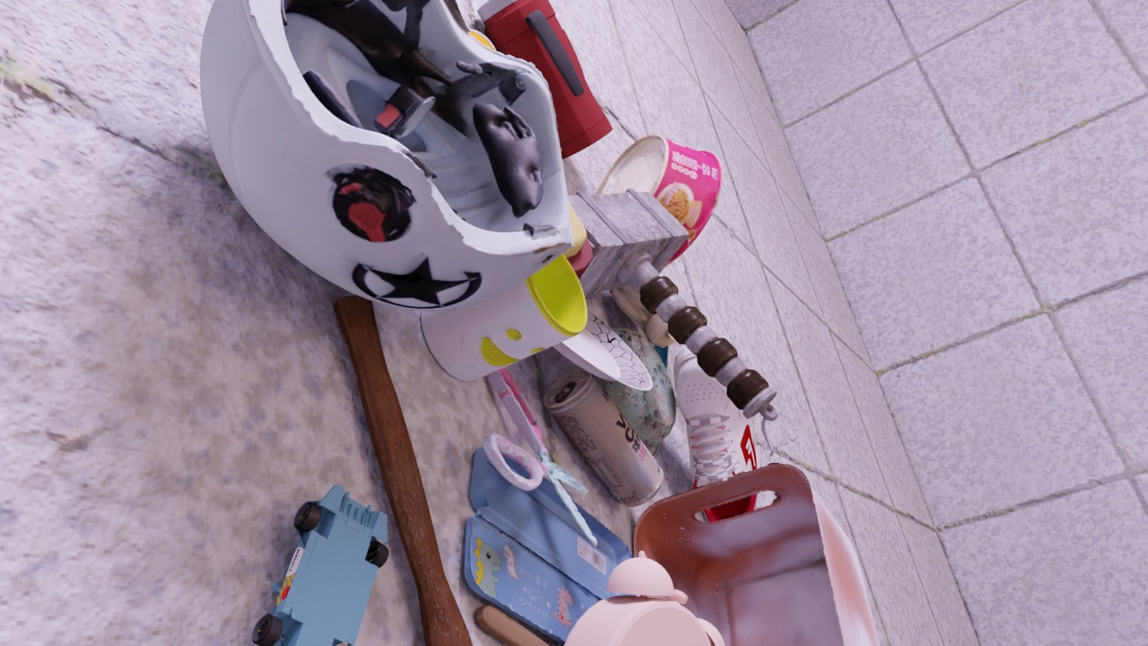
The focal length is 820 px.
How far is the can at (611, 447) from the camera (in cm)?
77.0
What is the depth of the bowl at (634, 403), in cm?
90.1
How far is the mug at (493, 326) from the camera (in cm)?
65.0
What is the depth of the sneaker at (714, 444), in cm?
91.8
